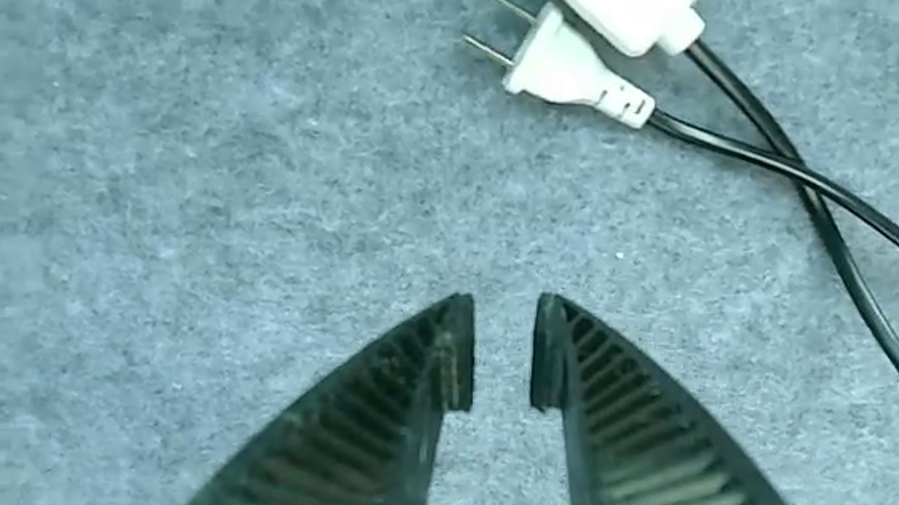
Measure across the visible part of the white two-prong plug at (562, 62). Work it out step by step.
Actual size ≈ 1.9 cm
Edge pixels: (533, 95), (585, 39)
Size in the image = √((585 - 533)² + (95 - 39)²) = 76 px
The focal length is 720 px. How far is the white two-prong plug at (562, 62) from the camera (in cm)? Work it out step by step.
Depth = focal length · actual size / size in the image = 720 · 1.9 / 76 = 18.0 cm
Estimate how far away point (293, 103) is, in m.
0.192
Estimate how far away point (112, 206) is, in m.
0.200
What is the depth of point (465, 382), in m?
0.118
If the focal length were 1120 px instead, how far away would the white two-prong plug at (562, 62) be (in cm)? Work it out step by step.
Depth = focal length · actual size / size in the image = 1120 · 1.9 / 76 = 28.0 cm
